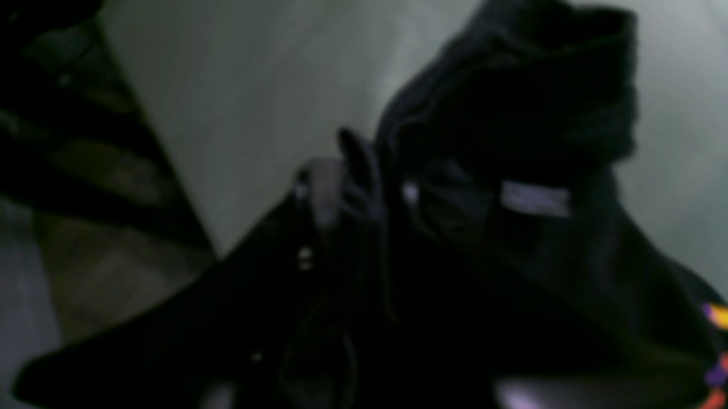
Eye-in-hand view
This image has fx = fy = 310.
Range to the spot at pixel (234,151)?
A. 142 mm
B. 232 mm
B
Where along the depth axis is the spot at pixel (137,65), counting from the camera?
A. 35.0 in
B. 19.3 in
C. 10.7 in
C
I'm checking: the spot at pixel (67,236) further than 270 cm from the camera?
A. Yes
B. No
B
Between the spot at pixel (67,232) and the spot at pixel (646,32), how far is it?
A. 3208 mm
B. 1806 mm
B
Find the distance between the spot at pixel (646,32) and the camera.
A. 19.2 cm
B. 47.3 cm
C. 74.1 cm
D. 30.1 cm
A
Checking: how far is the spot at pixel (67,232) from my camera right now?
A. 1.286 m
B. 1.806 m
A
